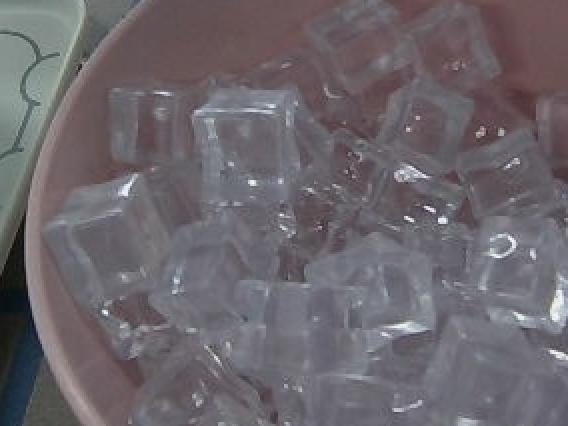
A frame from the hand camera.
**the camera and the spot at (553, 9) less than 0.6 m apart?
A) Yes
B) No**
A

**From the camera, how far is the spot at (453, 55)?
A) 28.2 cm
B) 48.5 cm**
A

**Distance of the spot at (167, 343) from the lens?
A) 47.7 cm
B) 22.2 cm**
B

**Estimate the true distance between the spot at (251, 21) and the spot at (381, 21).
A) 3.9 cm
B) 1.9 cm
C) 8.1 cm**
A

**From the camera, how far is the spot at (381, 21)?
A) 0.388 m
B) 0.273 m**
B

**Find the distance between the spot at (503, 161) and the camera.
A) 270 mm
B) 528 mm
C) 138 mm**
A

